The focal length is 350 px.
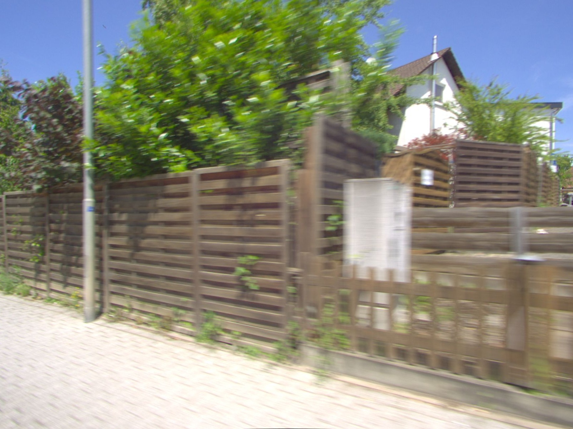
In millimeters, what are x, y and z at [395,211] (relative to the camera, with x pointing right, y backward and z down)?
(971, -3134, -29)

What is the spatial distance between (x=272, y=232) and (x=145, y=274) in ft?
6.72

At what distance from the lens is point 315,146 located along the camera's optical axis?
3.31m

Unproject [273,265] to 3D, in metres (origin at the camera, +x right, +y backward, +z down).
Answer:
(-0.13, -3.36, 0.47)

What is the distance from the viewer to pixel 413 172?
18.2 ft

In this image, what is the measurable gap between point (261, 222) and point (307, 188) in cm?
54

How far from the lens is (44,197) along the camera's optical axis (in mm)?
5656

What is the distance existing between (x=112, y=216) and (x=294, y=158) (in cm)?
260

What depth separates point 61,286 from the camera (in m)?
5.63

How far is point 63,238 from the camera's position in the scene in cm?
561

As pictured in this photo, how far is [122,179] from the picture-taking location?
15.1ft

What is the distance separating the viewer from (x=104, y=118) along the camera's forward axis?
12.7 feet

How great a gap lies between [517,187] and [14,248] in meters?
10.1

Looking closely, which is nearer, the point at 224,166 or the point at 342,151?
the point at 342,151

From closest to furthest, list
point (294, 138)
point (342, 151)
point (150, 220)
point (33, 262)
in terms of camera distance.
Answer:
point (342, 151) < point (294, 138) < point (150, 220) < point (33, 262)

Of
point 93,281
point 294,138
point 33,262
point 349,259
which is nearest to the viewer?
point 349,259

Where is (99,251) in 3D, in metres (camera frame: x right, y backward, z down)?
(-2.64, -4.95, 0.51)

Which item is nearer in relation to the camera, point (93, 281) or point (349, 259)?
point (349, 259)

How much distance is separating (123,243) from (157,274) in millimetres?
777

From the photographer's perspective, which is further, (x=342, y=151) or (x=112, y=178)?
(x=112, y=178)

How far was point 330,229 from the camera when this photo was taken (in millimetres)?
3549

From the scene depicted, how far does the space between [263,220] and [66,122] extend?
4.16 m

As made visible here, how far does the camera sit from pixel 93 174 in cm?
472
